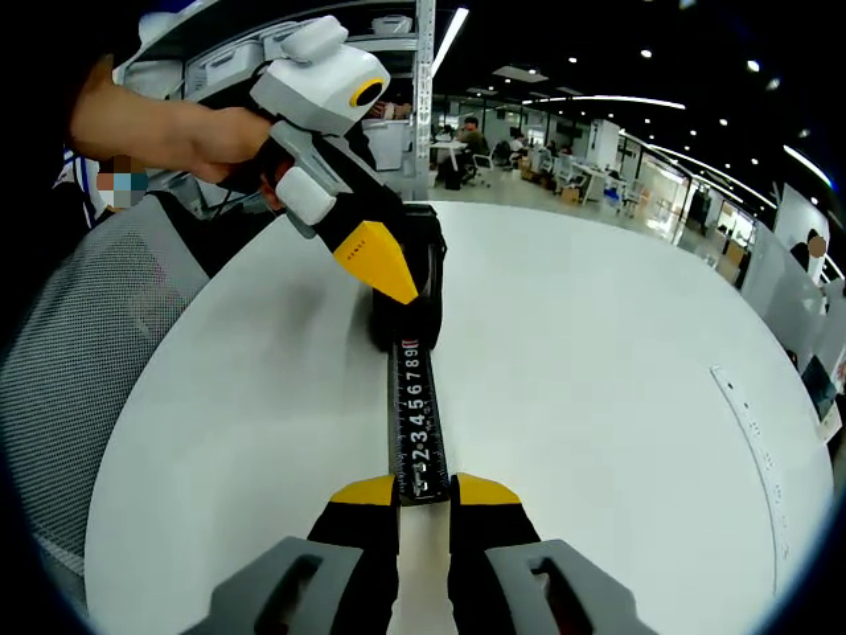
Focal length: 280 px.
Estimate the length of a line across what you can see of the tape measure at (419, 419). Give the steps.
True span ≈ 2.3 cm
Endpoints: (392, 424), (438, 417)
Span in the image = √((438 − 392)² + (424 − 417)²) = 47 px
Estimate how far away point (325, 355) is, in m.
0.195
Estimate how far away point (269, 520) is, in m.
0.105
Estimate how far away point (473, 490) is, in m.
0.090
